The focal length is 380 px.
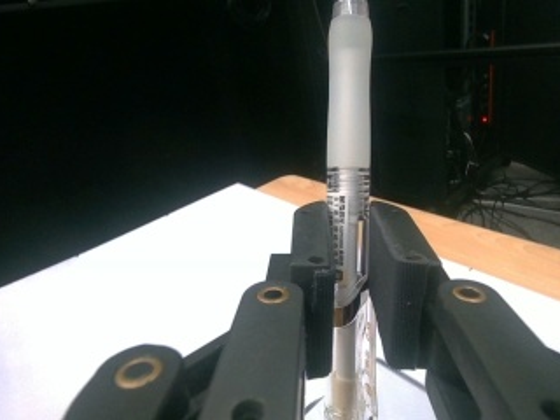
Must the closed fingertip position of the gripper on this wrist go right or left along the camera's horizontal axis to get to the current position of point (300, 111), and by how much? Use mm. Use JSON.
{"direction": "right", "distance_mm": 59}

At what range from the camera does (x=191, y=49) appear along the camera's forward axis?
111.5cm

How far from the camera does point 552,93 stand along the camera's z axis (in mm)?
1455

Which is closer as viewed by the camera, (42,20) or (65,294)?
(65,294)

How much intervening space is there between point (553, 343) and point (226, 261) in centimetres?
30.6

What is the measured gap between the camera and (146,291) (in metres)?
0.40

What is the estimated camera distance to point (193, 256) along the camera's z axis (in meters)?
0.45

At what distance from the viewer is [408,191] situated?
1.62 m

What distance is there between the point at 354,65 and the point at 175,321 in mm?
318

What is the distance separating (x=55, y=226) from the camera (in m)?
0.95

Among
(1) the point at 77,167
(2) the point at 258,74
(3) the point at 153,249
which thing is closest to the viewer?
(3) the point at 153,249

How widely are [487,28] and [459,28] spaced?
214mm

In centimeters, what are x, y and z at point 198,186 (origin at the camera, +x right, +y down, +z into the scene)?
(-24.7, -7.2, 118.7)

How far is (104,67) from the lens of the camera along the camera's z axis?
97.0 centimetres

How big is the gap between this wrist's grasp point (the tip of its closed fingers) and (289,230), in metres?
0.35

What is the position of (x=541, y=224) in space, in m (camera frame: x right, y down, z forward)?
(1.098, 0.063, 1.515)

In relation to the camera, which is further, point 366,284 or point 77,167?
point 77,167

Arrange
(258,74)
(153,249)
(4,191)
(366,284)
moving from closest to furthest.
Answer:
(366,284) < (153,249) < (4,191) < (258,74)

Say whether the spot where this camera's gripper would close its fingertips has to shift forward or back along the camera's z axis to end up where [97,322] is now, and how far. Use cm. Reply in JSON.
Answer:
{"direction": "forward", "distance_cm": 26.0}

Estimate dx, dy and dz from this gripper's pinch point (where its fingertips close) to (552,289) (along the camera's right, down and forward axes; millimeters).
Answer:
(216, 62, 197)

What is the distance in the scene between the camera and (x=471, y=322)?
0.06 m

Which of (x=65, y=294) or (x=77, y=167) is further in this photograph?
(x=77, y=167)

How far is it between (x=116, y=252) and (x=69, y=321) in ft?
0.40

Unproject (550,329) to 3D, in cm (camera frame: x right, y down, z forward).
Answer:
(19.2, 8.5, 25.6)

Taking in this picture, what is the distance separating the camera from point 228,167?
4.103ft

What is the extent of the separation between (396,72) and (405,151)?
1.039 ft

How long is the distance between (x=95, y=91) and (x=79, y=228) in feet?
1.12
